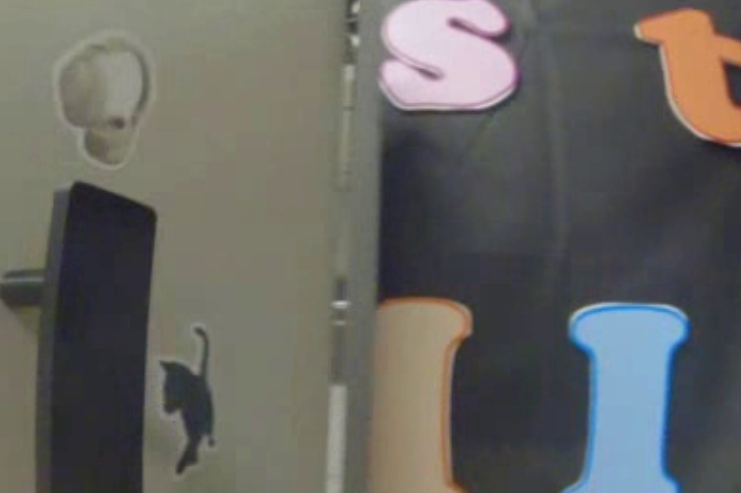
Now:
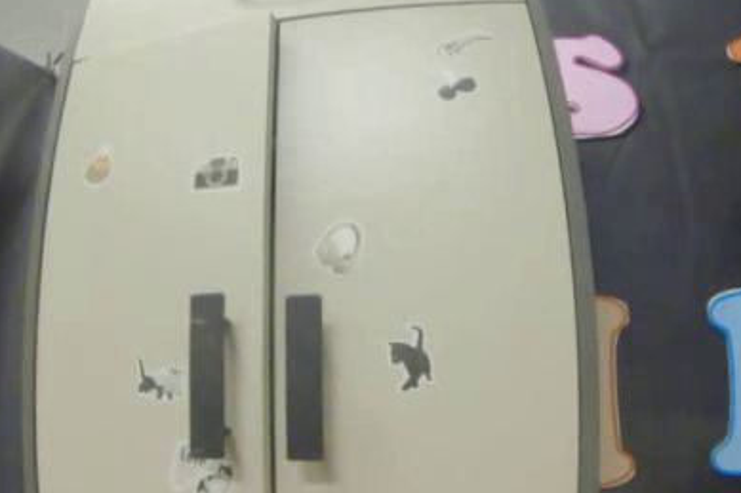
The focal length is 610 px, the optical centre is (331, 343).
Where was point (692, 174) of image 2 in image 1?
[569, 162]
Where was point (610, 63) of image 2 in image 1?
[490, 29]
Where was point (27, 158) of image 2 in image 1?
out of view
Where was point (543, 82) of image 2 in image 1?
[356, 1]
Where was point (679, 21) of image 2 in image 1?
out of view
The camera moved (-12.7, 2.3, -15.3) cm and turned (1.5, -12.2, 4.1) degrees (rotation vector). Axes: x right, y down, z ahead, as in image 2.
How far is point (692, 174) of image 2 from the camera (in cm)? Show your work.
In image 1: (569, 162)
Lens distortion: too large to triangulate
Depth: about 82.5 cm
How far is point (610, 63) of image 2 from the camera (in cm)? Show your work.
In image 1: (490, 29)
Lens distortion: too large to triangulate
Depth: about 87.0 cm
